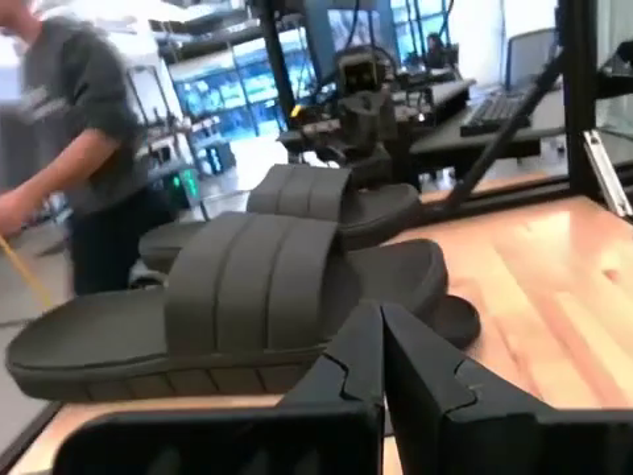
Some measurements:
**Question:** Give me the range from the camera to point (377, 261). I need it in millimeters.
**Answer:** The depth is 265 millimeters.

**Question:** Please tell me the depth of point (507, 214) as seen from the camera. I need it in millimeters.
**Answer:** Approximately 728 millimeters.

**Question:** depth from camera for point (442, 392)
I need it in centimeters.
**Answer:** Roughly 6.2 centimeters.

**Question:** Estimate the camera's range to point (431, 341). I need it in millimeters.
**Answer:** Roughly 80 millimeters from the viewpoint.

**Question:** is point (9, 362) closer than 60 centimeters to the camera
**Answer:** yes

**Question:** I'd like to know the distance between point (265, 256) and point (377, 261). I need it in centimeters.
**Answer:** It's about 8.0 centimeters.

